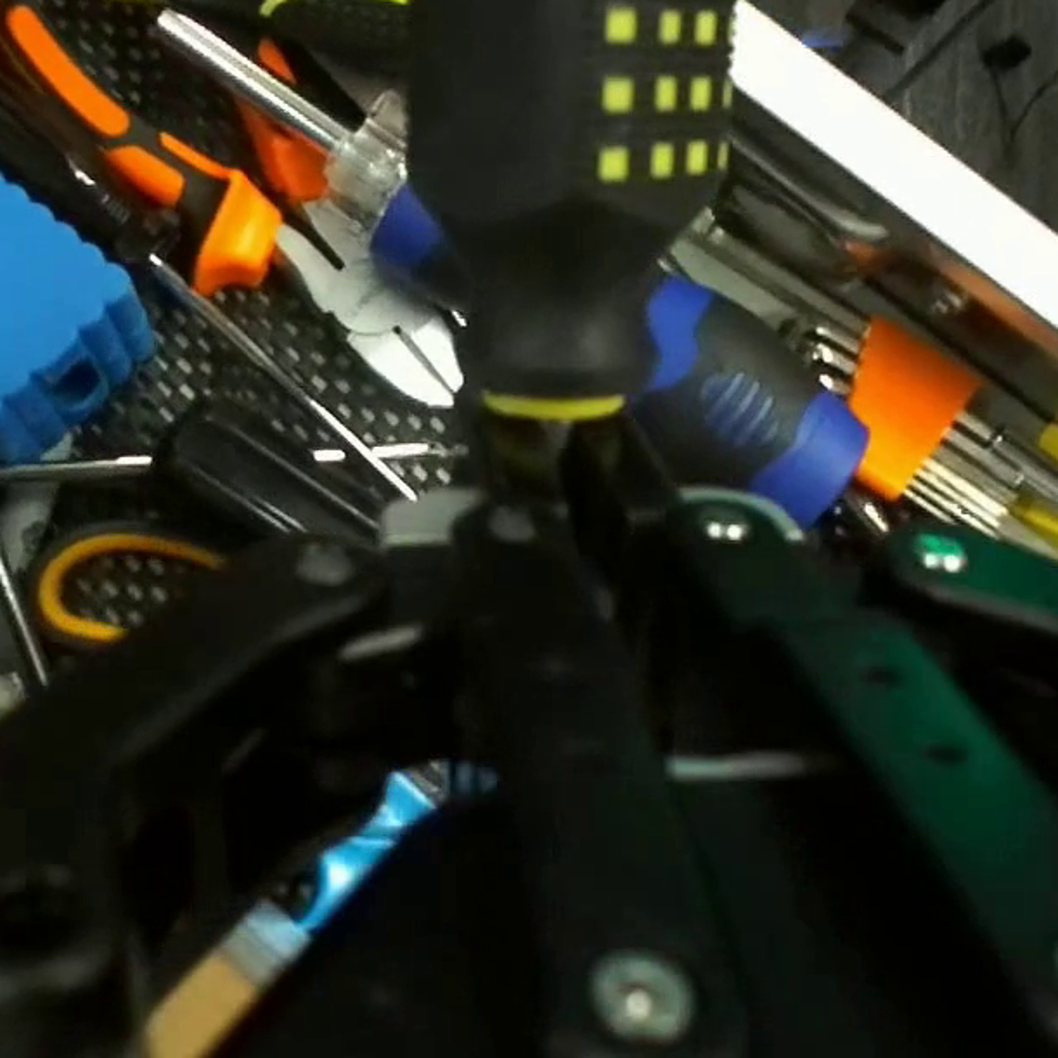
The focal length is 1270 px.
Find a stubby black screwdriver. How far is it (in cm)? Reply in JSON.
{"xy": [567, 104], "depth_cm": 13.8}
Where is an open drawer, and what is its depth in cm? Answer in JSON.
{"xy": [915, 168], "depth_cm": 34.6}
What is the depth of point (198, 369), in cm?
35.6
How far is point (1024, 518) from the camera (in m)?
0.357
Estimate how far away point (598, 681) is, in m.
0.092
